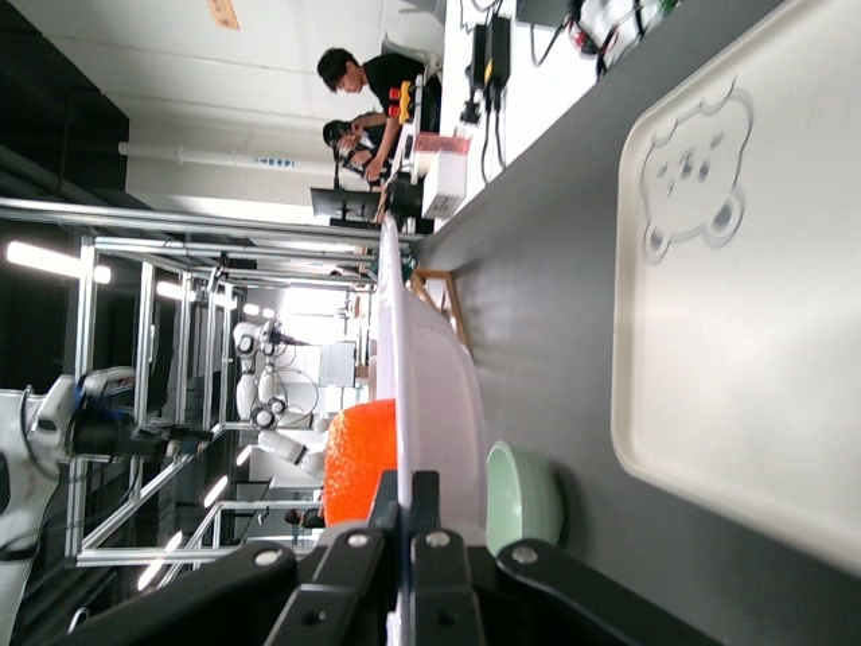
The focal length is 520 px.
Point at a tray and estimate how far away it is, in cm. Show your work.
Location: (736, 337)
Endpoints: (736, 42), (736, 520)
Size in pixels = 520 − 42 = 478 px
Physical size ≈ 27.7 cm
Distance = focal length × physical size ÷ size in pixels = 520 × 27.7 ÷ 478 = 30.1 cm
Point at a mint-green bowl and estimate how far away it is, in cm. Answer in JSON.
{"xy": [525, 501], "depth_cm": 48.5}
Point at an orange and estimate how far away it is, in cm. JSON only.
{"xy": [363, 444], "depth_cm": 19.7}
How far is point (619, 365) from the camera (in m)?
0.41
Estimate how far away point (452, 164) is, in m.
1.12
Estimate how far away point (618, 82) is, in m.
0.46
